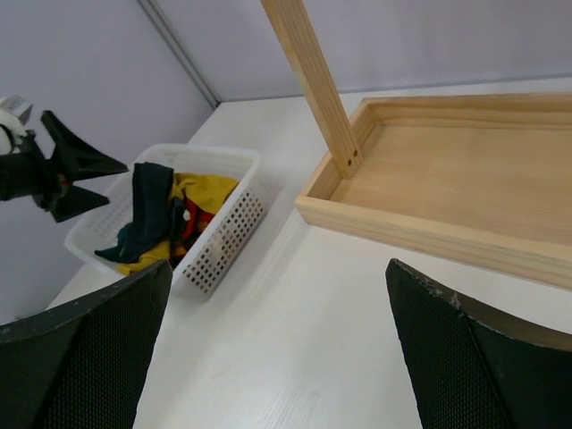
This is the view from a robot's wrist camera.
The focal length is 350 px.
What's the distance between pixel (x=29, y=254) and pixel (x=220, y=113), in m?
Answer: 0.555 metres
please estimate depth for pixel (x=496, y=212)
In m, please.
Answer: 0.408 metres
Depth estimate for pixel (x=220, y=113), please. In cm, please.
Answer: 93.8 centimetres
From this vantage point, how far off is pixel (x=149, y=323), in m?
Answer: 0.125 metres
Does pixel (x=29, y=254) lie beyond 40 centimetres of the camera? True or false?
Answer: true
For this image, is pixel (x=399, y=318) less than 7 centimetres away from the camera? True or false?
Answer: false
